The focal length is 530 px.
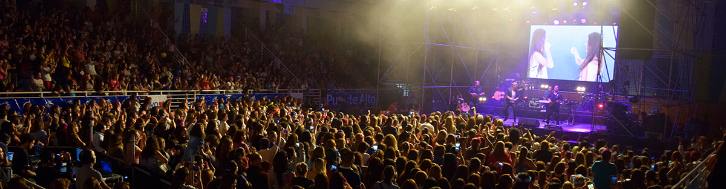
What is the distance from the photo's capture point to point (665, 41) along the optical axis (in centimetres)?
1920

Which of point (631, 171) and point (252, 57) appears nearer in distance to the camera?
point (631, 171)

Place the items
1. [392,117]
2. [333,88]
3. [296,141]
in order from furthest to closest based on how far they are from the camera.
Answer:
[333,88]
[392,117]
[296,141]

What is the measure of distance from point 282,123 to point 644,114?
12.0 meters

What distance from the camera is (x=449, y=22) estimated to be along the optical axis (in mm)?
24141

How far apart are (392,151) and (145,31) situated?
12959 millimetres

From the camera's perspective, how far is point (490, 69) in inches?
1013

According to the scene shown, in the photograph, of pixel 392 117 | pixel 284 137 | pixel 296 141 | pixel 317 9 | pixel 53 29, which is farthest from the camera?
pixel 317 9

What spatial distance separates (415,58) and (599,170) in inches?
656

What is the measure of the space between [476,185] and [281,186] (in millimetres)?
1983

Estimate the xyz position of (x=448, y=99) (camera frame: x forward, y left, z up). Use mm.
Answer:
(22719, -3663, -220)

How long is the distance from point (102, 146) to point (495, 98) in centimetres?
1752

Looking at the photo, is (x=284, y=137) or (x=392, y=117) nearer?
(x=284, y=137)

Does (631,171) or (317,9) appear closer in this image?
(631,171)

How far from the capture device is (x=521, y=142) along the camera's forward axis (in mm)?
10023

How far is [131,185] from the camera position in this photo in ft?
20.3

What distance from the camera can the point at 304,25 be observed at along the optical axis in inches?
981

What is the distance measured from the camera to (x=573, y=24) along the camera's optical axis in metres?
23.1

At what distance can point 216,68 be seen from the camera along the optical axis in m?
17.5

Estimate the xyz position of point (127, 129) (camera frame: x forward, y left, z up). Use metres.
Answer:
(6.79, 3.02, -0.45)

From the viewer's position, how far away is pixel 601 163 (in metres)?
6.68

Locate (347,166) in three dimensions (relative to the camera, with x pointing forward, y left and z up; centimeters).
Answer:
(557, 16, -75)

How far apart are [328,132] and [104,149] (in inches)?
114
